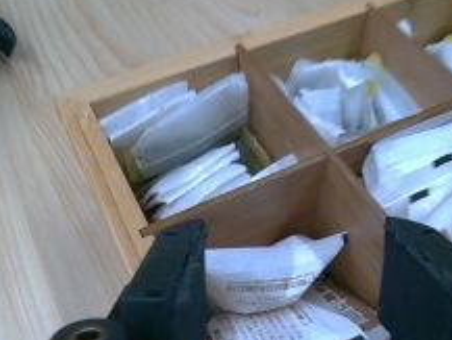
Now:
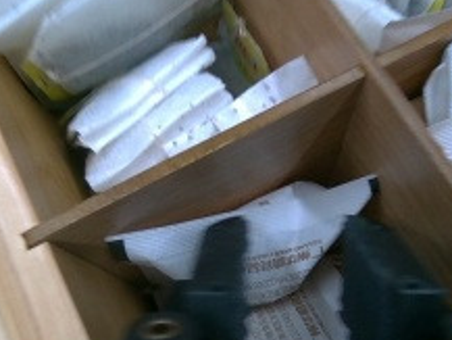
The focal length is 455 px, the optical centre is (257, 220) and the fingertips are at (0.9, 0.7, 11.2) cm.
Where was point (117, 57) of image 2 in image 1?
[177, 156]
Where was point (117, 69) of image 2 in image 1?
[176, 164]
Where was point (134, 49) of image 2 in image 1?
[187, 151]
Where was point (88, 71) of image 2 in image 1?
[159, 163]
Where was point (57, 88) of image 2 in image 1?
[137, 173]
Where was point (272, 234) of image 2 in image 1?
[281, 266]
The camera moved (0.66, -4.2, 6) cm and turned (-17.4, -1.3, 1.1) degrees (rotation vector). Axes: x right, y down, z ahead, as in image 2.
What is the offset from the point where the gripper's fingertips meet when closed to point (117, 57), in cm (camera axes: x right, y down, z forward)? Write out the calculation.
Match in image 1: (177, 156)
Lens distortion: small
Corrected for the turn = (177, 156) rotated by (17.4, 1.3, -1.1) degrees = (178, 6)
Parallax in x = 178 − 117 = 61 px
Pixels from centre = 178 − 257 = -79 px
Depth = (focal length × move right − pixels from centre × move ahead) / parallax = (455 × 0.66 − (-79) × 6) / 61 = (300.3 − (-474)) / 61 = 774.3 / 61 = 12.7 cm
Right of the camera = (x − centre x) × depth / focal length = (117 − 257) × 12.7 / 455 = -3.9 cm
Down from the camera = (y − centre y) × depth / focal length = (57 − 220) × 12.7 / 455 = -4.5 cm
From the fingertips = (right, down, depth) − fingertips = (-3.9, -4.5, 12.7) − (0.9, 0.7, 11.2) = (-4.8, -5.2, 1.5) cm
Between the fingers? no
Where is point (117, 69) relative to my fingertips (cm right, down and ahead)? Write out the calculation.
Match in image 1: (176, 164)
Lens distortion: small
Corrected for the turn = (176, 164) rotated by (17.4, 1.3, -1.1) degrees = (177, 16)
Parallax in x = 177 − 117 = 60 px
Pixels from centre = 177 − 257 = -80 px
Depth = (focal length × move right − pixels from centre × move ahead) / parallax = (455 × 0.66 − (-80) × 6) / 60 = (300.3 − (-480)) / 60 = 780.3 / 60 = 13.0 cm
Right of the camera = (x − centre x) × depth / focal length = (117 − 257) × 13.0 / 455 = -4.0 cm
Down from the camera = (y − centre y) × depth / focal length = (69 − 220) × 13.0 / 455 = -4.3 cm
From the fingertips = (right, down, depth) − fingertips = (-4.0, -4.3, 13.0) − (0.9, 0.7, 11.2) = (-4.9, -5.0, 1.8) cm
Between the fingers? no
